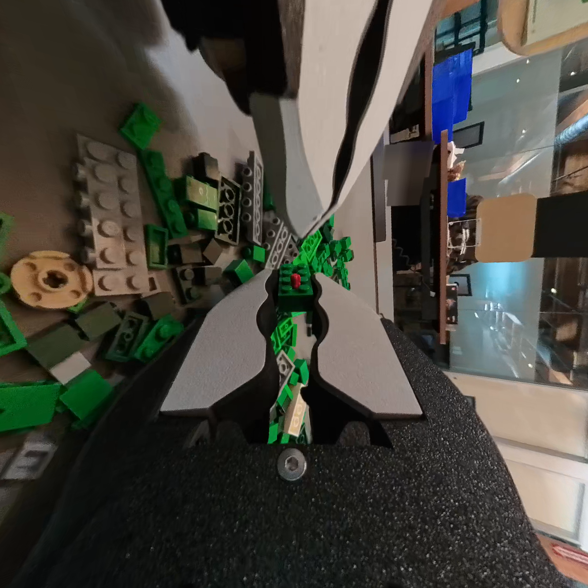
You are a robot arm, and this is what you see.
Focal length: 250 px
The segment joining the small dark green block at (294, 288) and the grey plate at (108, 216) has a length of 7.3 centimetres.
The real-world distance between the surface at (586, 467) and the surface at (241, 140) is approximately 514.3 centimetres.
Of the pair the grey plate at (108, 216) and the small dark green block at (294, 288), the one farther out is the small dark green block.
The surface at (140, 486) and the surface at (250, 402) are 2.9 centimetres apart.
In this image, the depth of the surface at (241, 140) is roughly 13.7 centimetres.
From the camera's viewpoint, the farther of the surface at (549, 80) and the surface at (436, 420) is the surface at (549, 80).
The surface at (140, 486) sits 4.6 centimetres from the camera.
